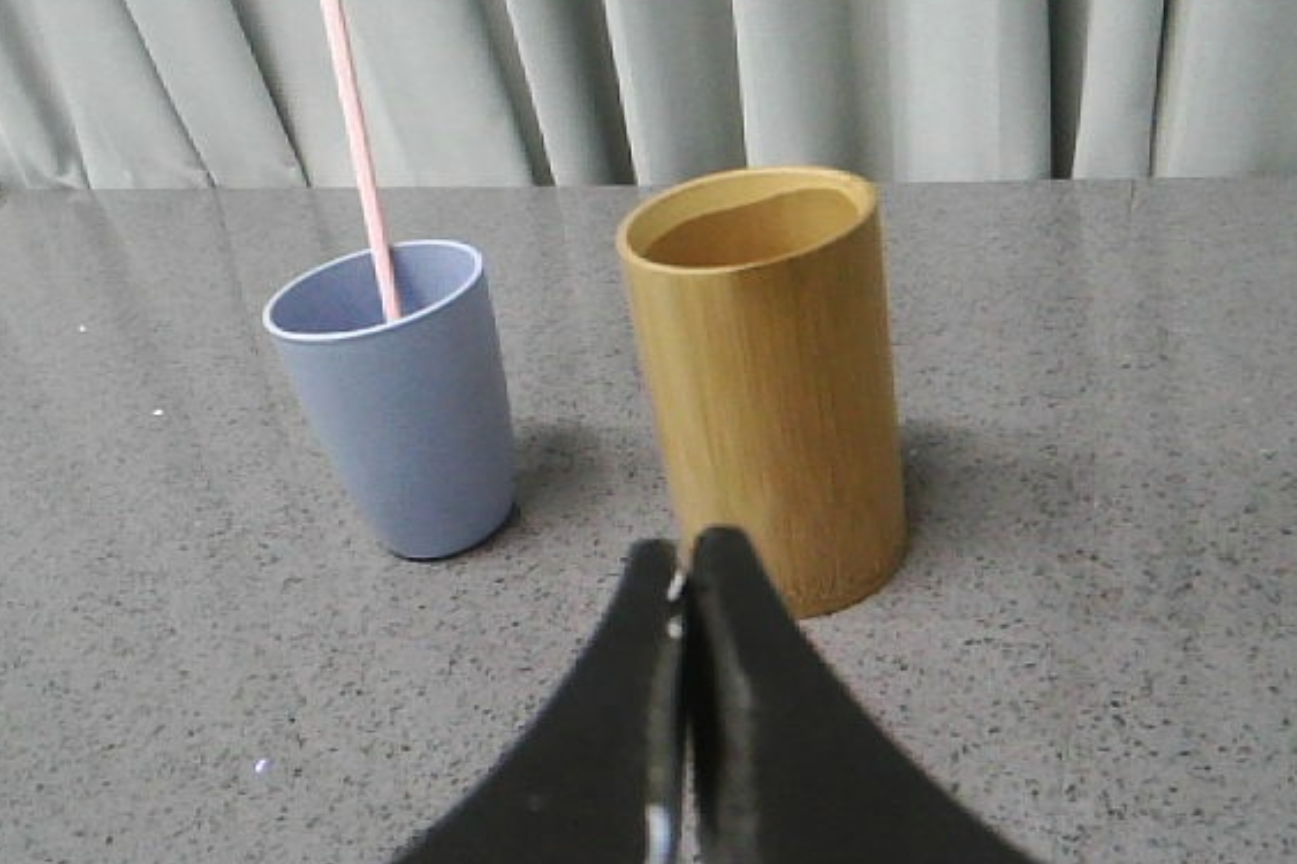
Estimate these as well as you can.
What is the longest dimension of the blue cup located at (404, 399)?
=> 0.119m.
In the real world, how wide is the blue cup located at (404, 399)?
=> 0.069m.
